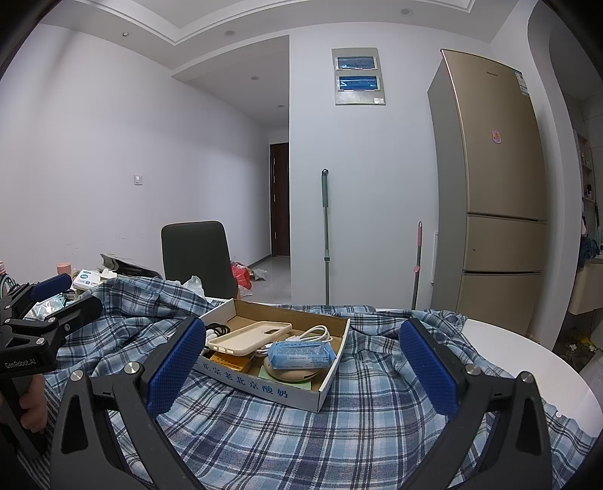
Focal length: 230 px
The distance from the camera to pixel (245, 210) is 135.5 inches.
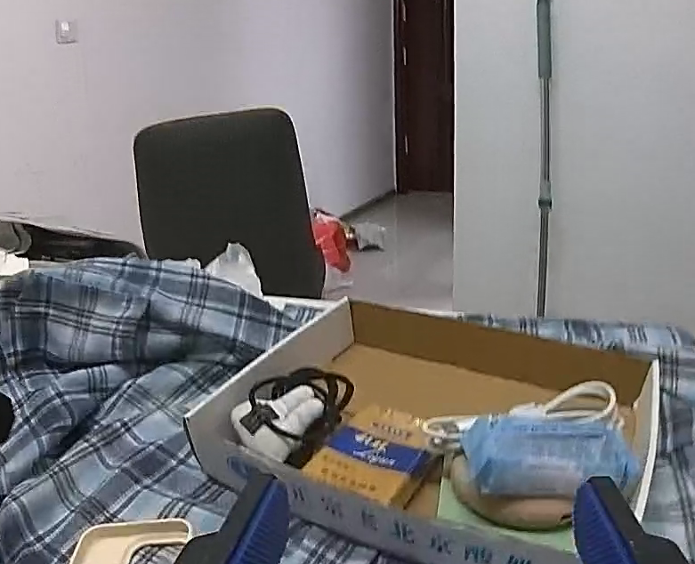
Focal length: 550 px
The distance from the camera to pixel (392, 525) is 9.1 inches.
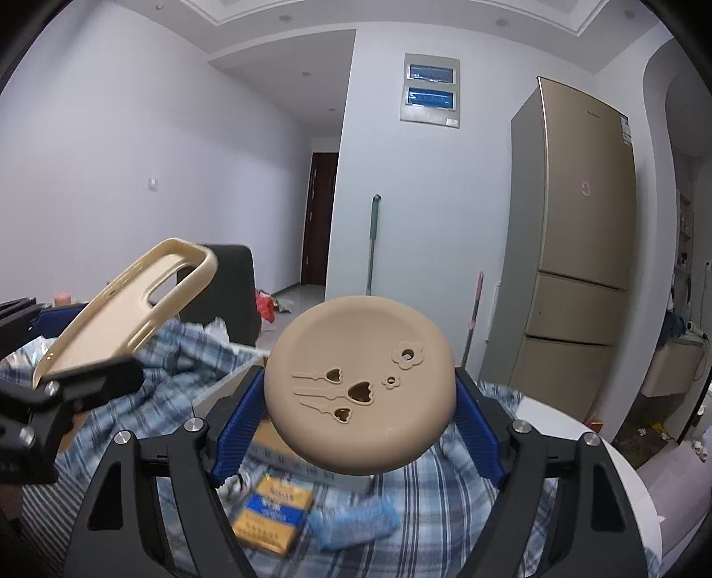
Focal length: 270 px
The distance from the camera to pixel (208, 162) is 74.2 inches.
